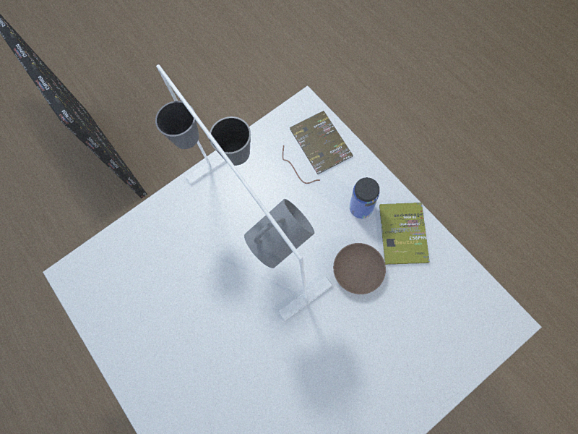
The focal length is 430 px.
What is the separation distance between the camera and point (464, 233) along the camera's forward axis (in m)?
2.135

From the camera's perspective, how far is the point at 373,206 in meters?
1.146

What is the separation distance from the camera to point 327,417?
105.6 cm

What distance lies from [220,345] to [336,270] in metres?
0.364

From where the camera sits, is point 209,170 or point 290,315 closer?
point 290,315

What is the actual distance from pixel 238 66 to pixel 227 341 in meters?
1.871

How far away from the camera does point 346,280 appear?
1156mm

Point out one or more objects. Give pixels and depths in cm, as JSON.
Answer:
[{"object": "book", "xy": [404, 233], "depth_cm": 118.5}, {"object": "bowl", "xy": [359, 268], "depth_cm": 116.7}, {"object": "jar", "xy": [364, 197], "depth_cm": 108.2}, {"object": "mug", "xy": [272, 240], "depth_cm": 79.7}]

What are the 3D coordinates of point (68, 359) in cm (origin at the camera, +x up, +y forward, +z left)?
(-68.3, 204.1, 105.6)

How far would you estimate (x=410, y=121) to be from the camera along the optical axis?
235.4 centimetres

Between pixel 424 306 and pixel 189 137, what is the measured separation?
735 mm

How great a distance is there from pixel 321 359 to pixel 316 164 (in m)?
0.550

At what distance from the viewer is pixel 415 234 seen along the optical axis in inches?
46.55

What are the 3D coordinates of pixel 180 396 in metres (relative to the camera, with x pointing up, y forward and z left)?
(-0.459, 1.090, 0.276)

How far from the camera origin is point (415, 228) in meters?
1.188

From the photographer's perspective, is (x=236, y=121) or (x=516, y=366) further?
(x=516, y=366)

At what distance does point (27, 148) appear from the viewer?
243.2 centimetres

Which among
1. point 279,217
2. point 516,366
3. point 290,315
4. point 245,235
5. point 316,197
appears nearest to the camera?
point 279,217
